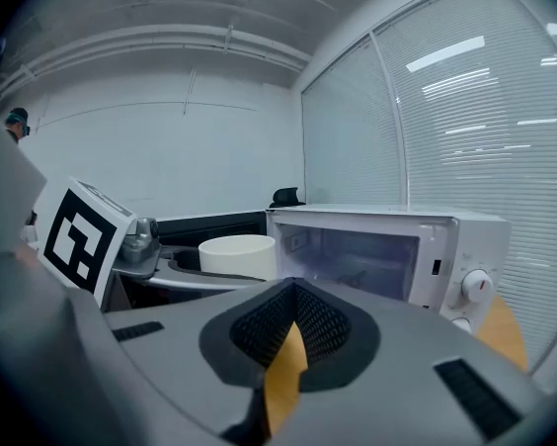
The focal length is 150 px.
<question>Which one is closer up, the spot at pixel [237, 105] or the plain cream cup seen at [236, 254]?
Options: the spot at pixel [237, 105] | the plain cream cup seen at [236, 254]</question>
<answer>the plain cream cup seen at [236, 254]</answer>
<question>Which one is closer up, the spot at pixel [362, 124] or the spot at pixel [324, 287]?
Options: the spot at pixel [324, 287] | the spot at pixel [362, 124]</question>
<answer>the spot at pixel [324, 287]</answer>
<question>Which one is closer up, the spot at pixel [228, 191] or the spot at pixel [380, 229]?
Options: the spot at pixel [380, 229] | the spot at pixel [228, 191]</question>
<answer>the spot at pixel [380, 229]</answer>
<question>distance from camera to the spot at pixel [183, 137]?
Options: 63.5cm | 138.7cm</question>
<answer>138.7cm</answer>
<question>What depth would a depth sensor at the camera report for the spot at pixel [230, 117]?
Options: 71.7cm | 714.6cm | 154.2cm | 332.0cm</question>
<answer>154.2cm</answer>
